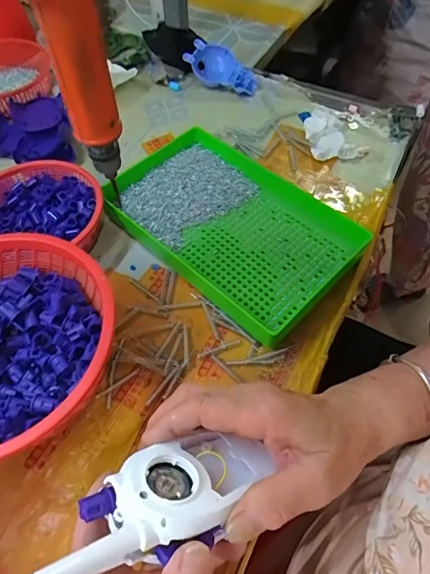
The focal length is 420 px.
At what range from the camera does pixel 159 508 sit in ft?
0.706

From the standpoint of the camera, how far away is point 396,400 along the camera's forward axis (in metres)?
0.285

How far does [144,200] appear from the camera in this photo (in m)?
0.449

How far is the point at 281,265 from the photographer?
40.9 cm

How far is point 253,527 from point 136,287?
244 mm

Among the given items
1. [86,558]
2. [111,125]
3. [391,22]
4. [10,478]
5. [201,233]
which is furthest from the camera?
[391,22]

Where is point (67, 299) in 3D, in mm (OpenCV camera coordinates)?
(-123, 11, 350)

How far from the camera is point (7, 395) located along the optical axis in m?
0.329

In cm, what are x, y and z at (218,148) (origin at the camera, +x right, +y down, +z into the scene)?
(0.4, -15.9, 47.9)

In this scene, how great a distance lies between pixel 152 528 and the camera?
0.689ft

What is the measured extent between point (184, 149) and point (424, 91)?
127.2cm

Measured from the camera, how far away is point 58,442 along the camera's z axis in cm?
33.3

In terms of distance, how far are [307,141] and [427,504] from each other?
406 millimetres

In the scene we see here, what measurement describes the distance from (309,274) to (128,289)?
0.581 ft

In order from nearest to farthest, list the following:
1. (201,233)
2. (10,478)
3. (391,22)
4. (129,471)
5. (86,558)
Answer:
(86,558) → (129,471) → (10,478) → (201,233) → (391,22)

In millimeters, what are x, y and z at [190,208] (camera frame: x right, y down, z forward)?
(-26, -84, 445)

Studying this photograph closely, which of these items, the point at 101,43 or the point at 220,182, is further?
the point at 220,182

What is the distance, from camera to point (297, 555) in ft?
1.037

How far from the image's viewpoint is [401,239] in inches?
34.67

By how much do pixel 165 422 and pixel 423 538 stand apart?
0.533 feet

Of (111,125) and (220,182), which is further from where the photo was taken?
(220,182)

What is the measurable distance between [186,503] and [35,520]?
0.494 ft

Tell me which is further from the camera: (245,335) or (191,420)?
(245,335)
